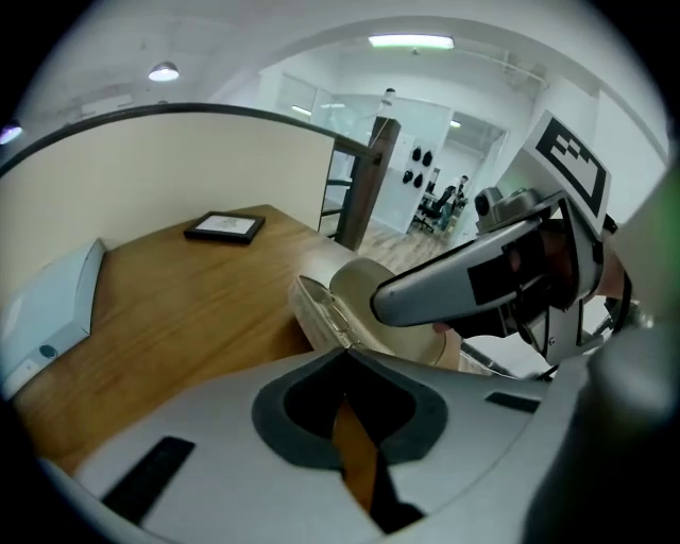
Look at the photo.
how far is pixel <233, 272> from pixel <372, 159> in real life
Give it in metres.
That's roughly 1.119 metres.

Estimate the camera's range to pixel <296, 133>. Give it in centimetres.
It's about 40.3 centimetres away.

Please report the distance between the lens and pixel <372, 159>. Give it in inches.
I'd estimate 37.8 inches.

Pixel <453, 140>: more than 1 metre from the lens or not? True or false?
True

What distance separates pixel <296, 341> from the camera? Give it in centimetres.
About 17.5 centimetres from the camera.

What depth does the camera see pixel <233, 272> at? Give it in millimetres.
It's about 227 millimetres away.

